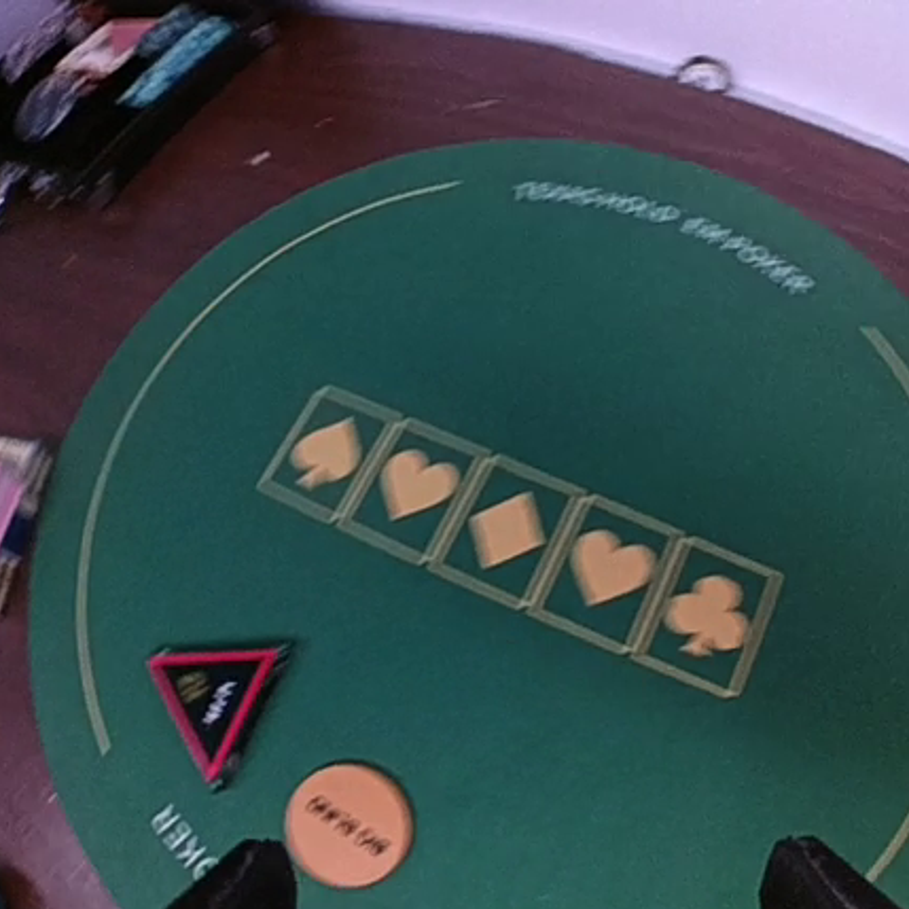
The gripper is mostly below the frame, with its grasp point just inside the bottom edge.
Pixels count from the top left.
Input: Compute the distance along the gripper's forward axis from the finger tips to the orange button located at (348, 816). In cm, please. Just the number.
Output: 12.5
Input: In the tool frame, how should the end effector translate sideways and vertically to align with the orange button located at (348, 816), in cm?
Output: 6.8 left and 12.8 down
